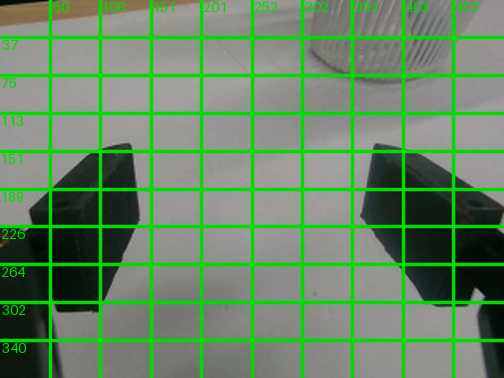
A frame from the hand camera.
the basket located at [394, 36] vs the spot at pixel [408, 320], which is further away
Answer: the basket located at [394, 36]
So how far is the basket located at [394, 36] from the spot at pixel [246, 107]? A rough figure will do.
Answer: approx. 5 in
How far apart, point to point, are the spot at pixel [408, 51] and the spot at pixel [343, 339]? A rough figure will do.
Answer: approx. 9 in
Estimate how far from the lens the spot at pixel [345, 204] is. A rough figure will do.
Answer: approx. 8 in
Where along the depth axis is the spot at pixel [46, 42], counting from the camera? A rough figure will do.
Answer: approx. 11 in
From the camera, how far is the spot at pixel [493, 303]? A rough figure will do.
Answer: approx. 3 in
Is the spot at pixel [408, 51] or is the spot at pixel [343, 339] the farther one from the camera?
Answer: the spot at pixel [408, 51]
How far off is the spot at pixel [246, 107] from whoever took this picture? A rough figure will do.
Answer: approx. 10 in
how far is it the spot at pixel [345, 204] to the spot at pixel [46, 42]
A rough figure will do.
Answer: approx. 11 in
